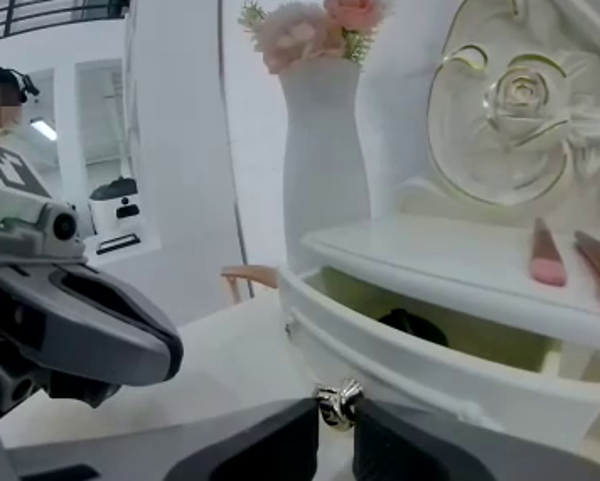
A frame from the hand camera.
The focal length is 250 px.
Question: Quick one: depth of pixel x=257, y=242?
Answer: 769 millimetres

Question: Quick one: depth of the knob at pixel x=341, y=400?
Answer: 97 millimetres

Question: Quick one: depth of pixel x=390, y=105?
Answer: 312 millimetres

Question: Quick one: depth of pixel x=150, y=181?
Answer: 688 millimetres

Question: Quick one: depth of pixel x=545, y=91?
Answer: 110 millimetres

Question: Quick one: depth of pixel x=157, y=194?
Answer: 703 millimetres

